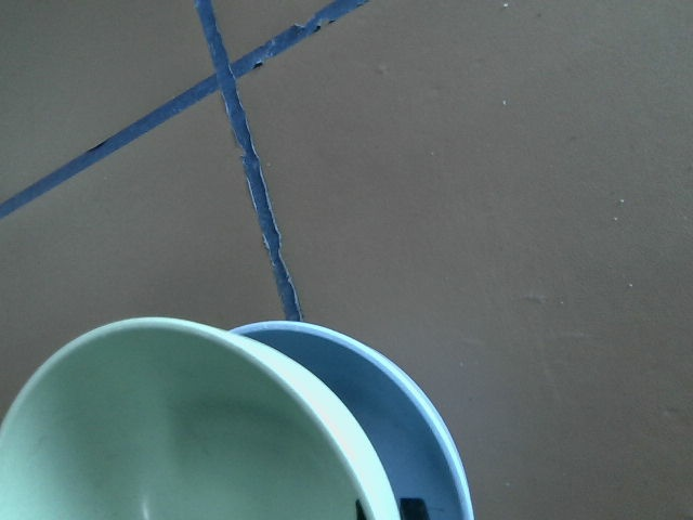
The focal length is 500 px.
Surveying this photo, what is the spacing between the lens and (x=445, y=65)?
8.99 inches

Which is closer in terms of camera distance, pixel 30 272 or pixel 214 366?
pixel 214 366

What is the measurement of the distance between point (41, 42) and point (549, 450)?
38.6 centimetres

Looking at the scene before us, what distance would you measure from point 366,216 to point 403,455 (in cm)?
10.8

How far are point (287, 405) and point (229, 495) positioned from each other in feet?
0.163

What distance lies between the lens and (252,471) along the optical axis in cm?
19.8

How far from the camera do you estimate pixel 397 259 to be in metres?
0.230

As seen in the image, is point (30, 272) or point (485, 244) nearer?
point (485, 244)

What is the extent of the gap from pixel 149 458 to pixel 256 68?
19.6 cm

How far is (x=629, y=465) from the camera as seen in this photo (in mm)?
189

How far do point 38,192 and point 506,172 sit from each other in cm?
29.0

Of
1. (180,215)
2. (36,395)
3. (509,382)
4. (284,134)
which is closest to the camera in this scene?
(36,395)

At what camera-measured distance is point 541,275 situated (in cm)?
20.6

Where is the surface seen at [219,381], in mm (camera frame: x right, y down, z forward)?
(-49, 47, 190)

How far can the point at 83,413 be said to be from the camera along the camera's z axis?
18.7 cm

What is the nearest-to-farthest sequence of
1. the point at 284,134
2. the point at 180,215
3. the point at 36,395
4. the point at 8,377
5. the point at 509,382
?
the point at 36,395 < the point at 509,382 < the point at 284,134 < the point at 180,215 < the point at 8,377

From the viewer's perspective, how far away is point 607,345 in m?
0.195

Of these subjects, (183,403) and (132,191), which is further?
(132,191)

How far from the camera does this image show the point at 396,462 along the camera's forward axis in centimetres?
21.6

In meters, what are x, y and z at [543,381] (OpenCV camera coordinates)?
(0.079, 0.050, 0.203)

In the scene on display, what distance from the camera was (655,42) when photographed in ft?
0.646

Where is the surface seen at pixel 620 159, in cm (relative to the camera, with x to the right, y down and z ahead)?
(10.8, -3.9, 19.8)

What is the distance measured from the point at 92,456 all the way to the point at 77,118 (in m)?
0.218
